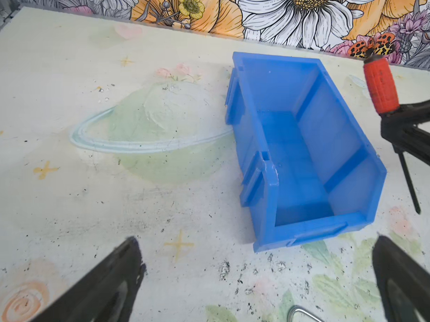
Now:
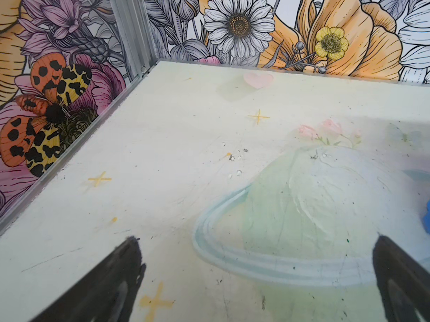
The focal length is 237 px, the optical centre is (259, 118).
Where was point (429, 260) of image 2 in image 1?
[218, 136]
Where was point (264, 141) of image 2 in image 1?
[128, 78]
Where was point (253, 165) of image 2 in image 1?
[118, 94]
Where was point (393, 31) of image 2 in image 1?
[234, 1]
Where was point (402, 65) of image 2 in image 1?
[244, 27]
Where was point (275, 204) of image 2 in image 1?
[132, 116]
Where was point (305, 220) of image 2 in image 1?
[152, 123]
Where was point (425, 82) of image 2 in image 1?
[260, 40]
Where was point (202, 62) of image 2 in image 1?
[73, 11]
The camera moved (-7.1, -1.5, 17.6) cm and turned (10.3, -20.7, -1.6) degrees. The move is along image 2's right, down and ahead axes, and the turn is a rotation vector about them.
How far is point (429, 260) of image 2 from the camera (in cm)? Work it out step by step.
In image 1: (218, 136)
Lens distortion: small, but non-square pixels can throw off triangulation
Depth by eye ≈ 20.0 cm
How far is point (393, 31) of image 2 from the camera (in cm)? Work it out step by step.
In image 1: (234, 1)
Lens distortion: small, but non-square pixels can throw off triangulation
Depth by eye ≈ 39.7 cm
